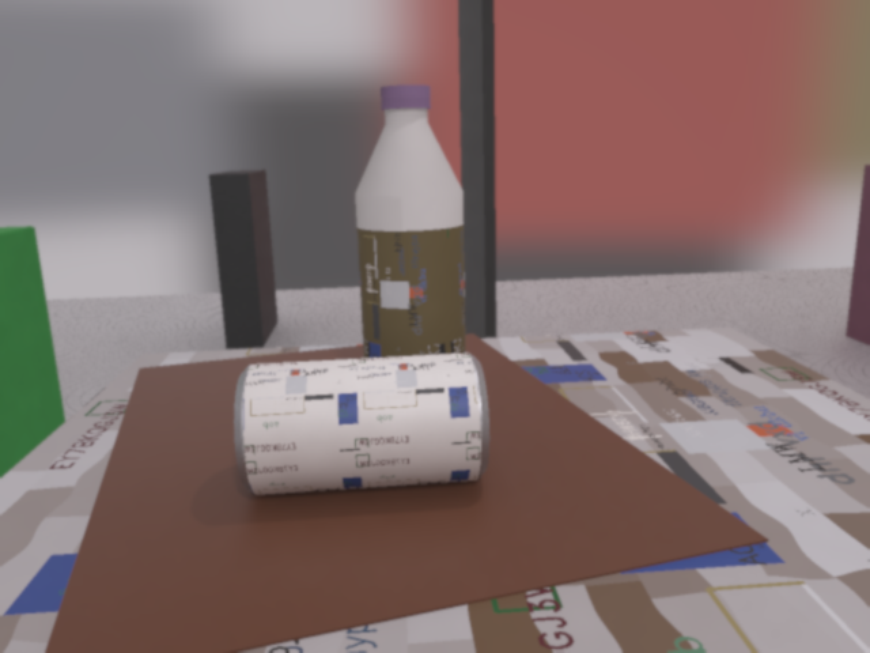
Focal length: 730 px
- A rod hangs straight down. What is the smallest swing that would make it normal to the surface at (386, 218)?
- 90 degrees
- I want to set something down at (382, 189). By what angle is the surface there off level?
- 65 degrees
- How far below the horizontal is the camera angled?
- 14 degrees
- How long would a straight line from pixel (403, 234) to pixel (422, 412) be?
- 0.126 m
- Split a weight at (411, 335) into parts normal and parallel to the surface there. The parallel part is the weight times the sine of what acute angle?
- 90 degrees
